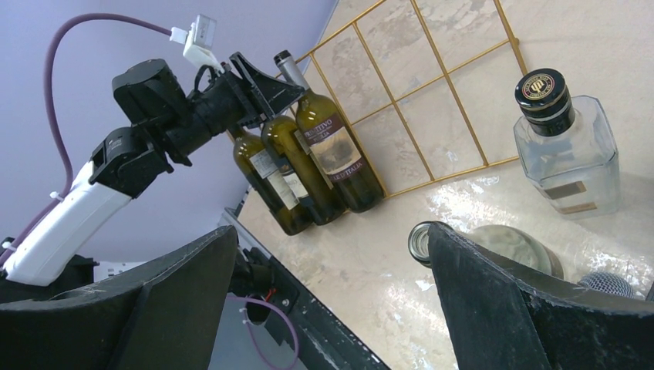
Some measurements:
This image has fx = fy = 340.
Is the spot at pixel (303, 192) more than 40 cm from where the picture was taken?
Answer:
Yes
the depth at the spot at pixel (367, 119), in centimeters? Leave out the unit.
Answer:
69
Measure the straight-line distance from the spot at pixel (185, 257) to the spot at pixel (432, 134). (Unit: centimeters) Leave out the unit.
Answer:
54
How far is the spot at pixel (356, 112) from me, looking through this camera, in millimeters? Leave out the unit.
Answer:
718
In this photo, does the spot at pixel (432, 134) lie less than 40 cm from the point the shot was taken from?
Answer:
No
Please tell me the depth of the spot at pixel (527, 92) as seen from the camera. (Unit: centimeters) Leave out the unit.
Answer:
22
